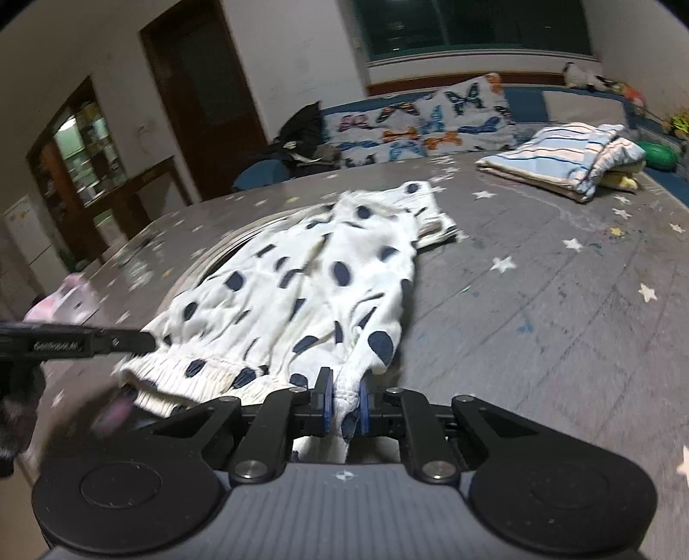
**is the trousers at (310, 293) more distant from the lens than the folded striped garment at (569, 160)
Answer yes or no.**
no

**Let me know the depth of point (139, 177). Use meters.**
2.130 m

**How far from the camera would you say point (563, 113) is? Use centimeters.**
136.2 cm

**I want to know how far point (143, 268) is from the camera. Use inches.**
20.2 in

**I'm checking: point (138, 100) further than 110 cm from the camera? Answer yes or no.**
yes

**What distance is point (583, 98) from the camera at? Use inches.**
49.2 in

